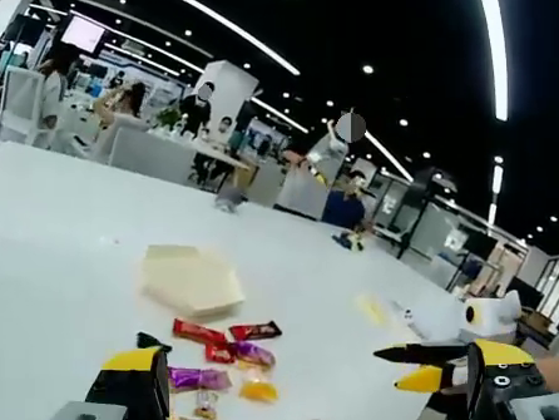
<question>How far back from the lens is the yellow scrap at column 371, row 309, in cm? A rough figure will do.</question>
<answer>75 cm</answer>
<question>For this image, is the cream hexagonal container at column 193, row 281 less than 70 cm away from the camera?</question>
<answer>yes</answer>
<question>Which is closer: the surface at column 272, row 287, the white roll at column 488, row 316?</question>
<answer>the white roll at column 488, row 316</answer>
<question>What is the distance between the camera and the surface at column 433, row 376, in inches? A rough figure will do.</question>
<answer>8 in</answer>
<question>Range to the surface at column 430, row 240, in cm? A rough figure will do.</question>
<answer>513 cm</answer>
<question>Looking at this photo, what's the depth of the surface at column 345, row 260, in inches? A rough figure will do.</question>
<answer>47 in</answer>
